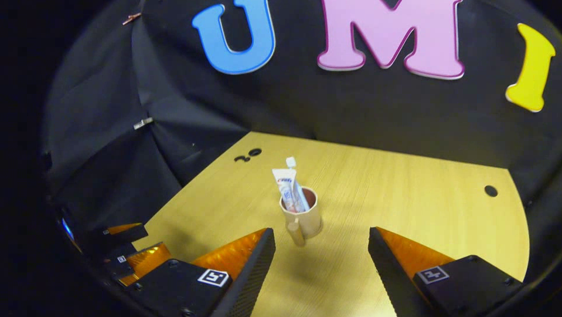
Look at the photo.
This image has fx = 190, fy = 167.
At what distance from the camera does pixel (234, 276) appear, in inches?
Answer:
Approximately 3 in.
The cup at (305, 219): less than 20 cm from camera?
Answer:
No.
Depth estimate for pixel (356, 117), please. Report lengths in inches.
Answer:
Approximately 19 in.
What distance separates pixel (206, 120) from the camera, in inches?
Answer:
Approximately 31 in.
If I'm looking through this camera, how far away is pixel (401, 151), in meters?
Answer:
Approximately 0.51 m.
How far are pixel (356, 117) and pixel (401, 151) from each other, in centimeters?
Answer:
Approximately 20 cm.
